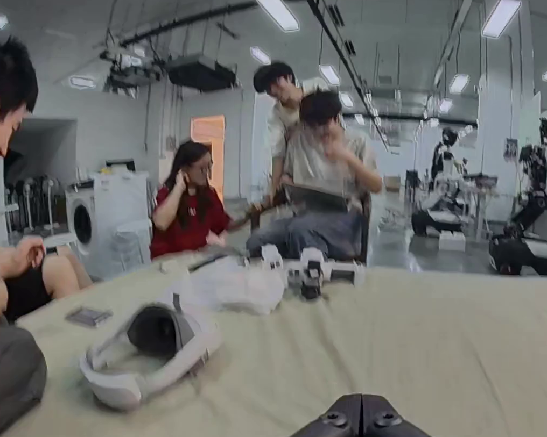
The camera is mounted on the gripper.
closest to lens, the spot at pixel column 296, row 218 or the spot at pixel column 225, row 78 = The spot at pixel column 296, row 218
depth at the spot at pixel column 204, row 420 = 0.36 m
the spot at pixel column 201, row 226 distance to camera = 1.66 m
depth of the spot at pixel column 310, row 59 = 7.05 m
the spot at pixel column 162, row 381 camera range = 0.40 m
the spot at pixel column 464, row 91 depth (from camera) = 5.81 m
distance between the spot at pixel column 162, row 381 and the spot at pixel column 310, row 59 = 7.92 m
